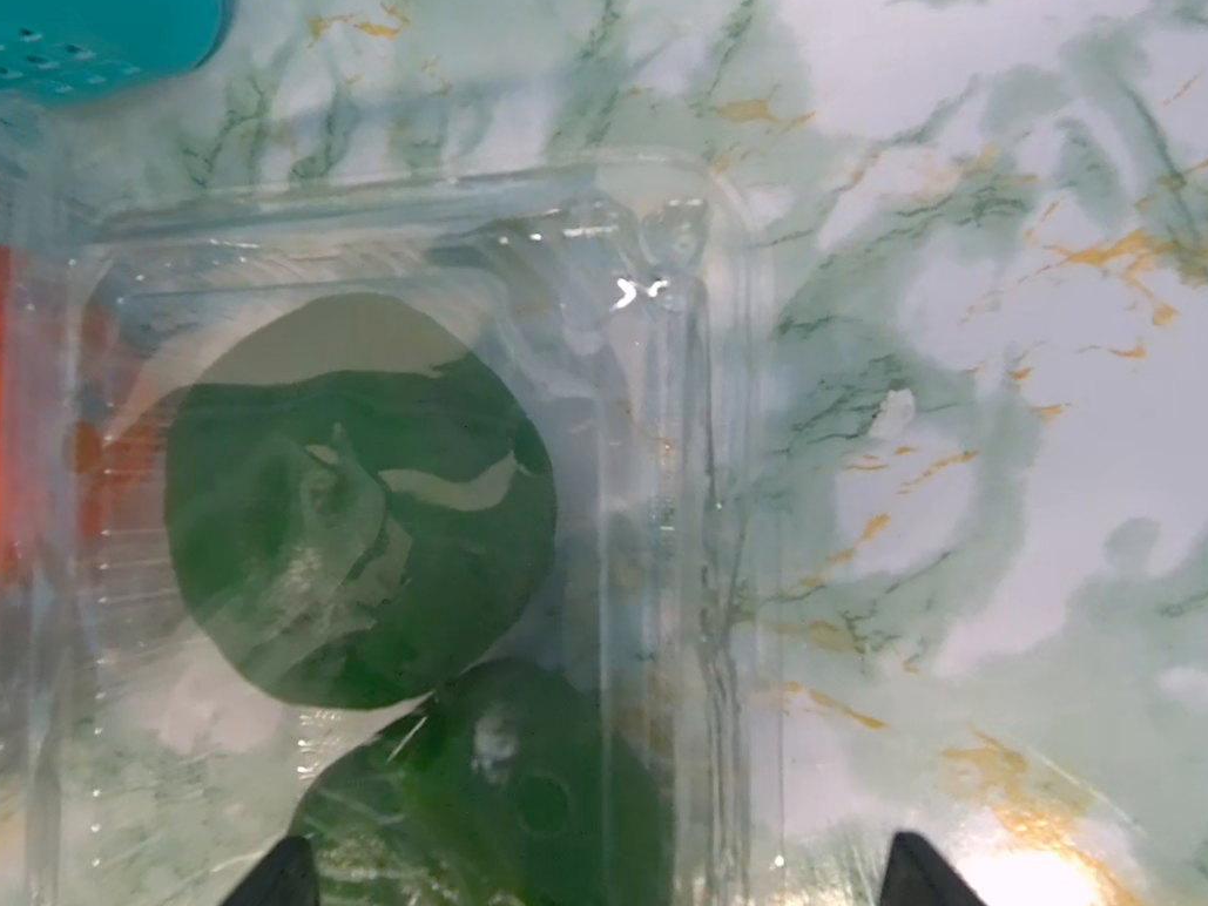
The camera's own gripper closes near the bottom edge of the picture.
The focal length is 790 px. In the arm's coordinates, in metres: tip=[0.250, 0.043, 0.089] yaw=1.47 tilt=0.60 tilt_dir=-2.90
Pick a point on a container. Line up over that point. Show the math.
Container: at (170, 761)
Spot straight below the gripper: (664, 714)
Offset right in the picture ≈ -0.127 m
Offset up in the picture ≈ -0.019 m
Picture right, in the arm's axes = (cos(yaw), sin(yaw)) = (cos(1.47), sin(1.47)) = (0.101, 0.995)
Picture up, in the arm's axes = (-sin(yaw), cos(yaw)) = (-0.995, 0.101)
Move = offset right × picture right + offset up × picture up = -0.127 × (0.101, 0.995) + (-0.019) × (-0.995, 0.101) = (0.006, -0.128) m
Target = tip + move = (0.250, 0.043) + (0.006, -0.128) = (0.256, -0.085) m
Length of the move = √(0.006² + (-0.128)²) = 0.128 m
Lined up before moving (within 0.02 m)? 0.128 ≥ 0.02, so no
